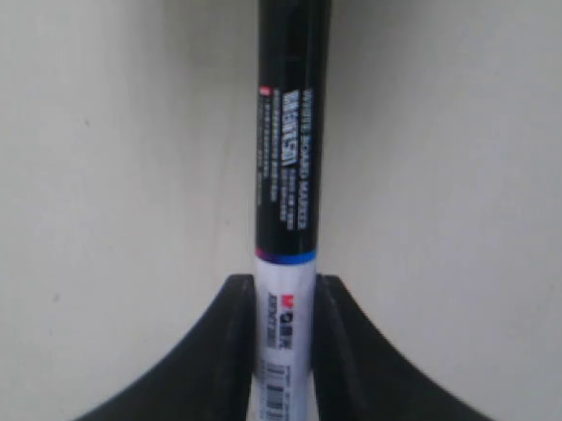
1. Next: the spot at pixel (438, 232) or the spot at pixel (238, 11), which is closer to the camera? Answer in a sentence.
Between the spot at pixel (438, 232) and the spot at pixel (238, 11), the one more in the foreground is the spot at pixel (238, 11).
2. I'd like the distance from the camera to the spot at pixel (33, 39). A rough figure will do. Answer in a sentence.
The estimated depth of the spot at pixel (33, 39) from the camera is 0.12 m.
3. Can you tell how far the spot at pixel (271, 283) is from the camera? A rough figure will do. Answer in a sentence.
Looking through the camera, the spot at pixel (271, 283) is about 0.10 m away.
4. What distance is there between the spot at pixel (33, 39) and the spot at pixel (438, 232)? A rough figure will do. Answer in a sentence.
Measured in 3D, the distance from the spot at pixel (33, 39) to the spot at pixel (438, 232) is 0.13 m.
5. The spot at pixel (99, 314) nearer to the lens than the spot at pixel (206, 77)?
No
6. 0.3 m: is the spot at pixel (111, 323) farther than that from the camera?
No
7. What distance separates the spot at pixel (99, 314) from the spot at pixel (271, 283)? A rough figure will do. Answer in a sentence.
Measured point to point, the spot at pixel (99, 314) and the spot at pixel (271, 283) are 0.09 m apart.
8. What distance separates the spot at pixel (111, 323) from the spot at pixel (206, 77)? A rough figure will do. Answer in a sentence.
The direct distance between the spot at pixel (111, 323) and the spot at pixel (206, 77) works out to 0.10 m.
